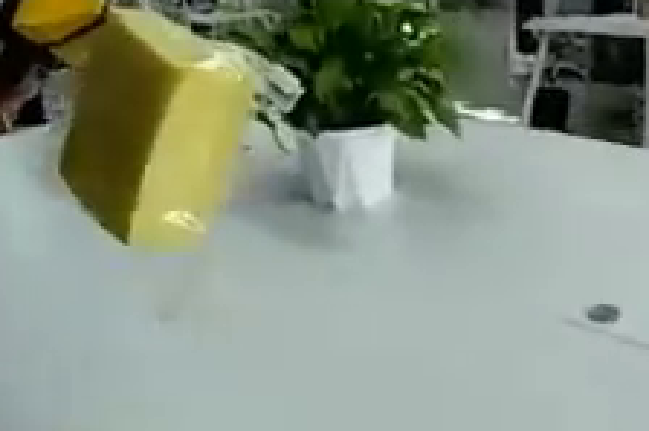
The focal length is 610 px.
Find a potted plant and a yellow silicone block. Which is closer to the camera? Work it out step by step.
Potted plant: at (366, 62), depth: about 83.0 cm
Yellow silicone block: at (166, 105), depth: about 21.6 cm
Compare the depths: 21.6 < 83.0
Closer to the camera: yellow silicone block
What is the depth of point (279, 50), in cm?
84.6
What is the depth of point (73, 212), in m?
0.996
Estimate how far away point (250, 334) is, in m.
0.613
